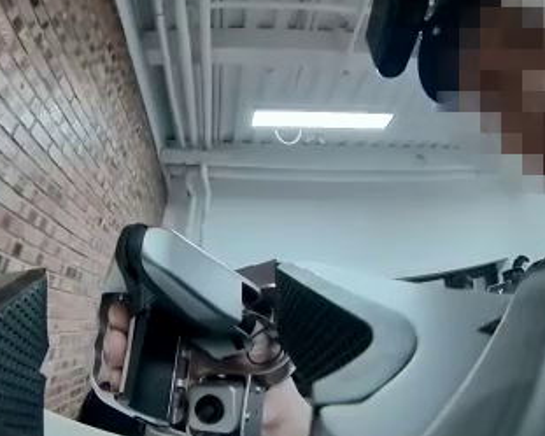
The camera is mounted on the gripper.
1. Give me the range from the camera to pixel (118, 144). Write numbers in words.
One hundred thirty-four centimetres
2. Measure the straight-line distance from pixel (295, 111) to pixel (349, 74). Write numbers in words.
Eighty-seven centimetres
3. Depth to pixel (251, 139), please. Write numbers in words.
Three hundred twenty-three centimetres
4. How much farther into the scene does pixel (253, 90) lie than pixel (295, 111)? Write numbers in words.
Forty-two centimetres
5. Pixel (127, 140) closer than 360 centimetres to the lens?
Yes
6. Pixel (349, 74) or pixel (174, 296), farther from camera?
Pixel (349, 74)
